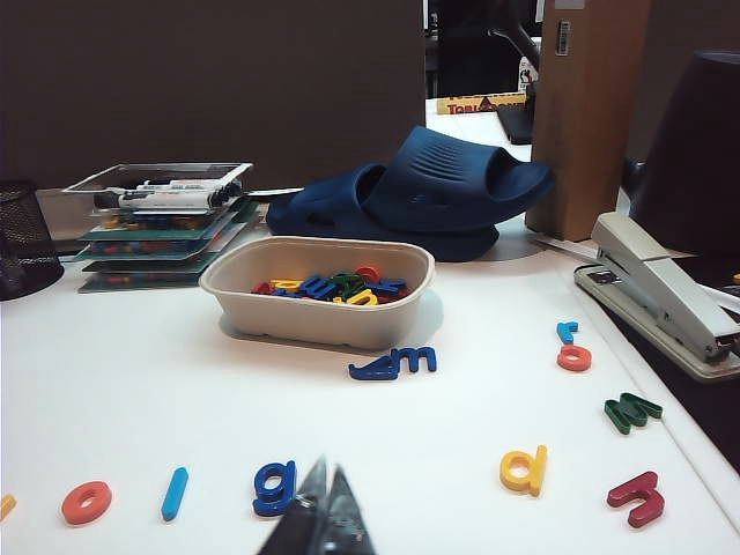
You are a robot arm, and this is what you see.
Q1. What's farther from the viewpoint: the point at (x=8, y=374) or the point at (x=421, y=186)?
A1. The point at (x=421, y=186).

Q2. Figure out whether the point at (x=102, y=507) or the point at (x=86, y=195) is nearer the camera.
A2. The point at (x=102, y=507).

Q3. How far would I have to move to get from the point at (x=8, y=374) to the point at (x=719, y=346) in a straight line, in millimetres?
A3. 515 millimetres.

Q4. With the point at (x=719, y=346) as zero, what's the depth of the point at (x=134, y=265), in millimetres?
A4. 199 millimetres.

